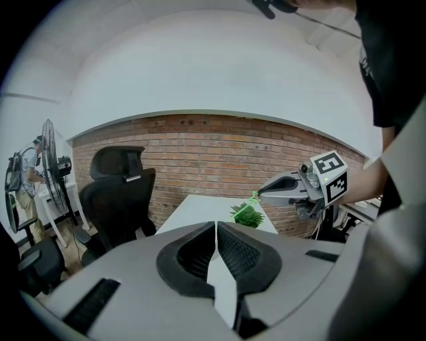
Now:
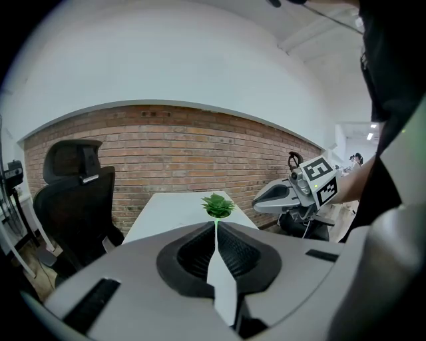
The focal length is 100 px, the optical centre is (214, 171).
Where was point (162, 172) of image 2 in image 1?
[197, 176]
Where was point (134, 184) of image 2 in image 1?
[171, 184]
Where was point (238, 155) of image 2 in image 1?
[274, 163]
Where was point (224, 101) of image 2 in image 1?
[259, 107]
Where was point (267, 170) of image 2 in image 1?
hidden
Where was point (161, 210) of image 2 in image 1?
[193, 211]
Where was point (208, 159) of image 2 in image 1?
[242, 166]
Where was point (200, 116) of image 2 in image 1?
[234, 123]
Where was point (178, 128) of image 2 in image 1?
[214, 136]
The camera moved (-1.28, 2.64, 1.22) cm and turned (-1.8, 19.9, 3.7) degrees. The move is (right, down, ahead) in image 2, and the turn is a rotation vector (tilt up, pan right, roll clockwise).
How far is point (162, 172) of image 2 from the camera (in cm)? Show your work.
Same point in image 1: (197, 176)
Lens distortion: small
Corrected for the turn = (197, 176) rotated by (1.8, -19.9, -3.7) degrees = (158, 176)
Parallax in x = 158 - 162 = -4 px, too small to triangulate
Depth ≈ 75.8 cm
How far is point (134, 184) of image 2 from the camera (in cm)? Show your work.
Same point in image 1: (171, 184)
Lens distortion: too large to triangulate
Depth ≈ 69.2 cm
